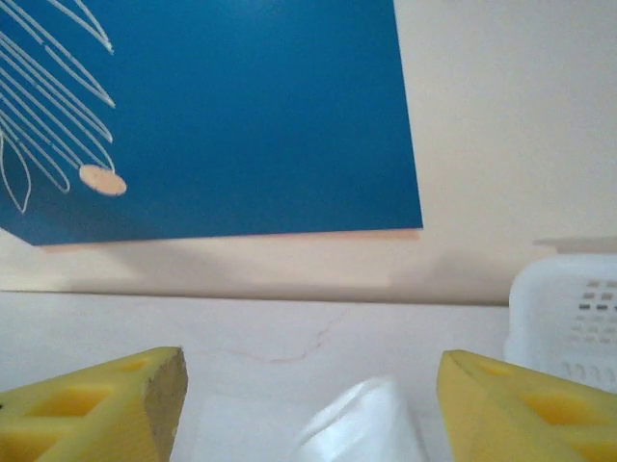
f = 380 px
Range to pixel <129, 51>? About 0.183 meters
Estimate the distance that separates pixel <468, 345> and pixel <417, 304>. About 0.058 meters
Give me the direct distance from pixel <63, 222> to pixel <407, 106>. About 0.330 meters
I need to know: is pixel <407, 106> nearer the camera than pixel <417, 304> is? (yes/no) Yes
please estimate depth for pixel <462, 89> About 0.175 meters
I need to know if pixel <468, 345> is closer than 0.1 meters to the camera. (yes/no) No
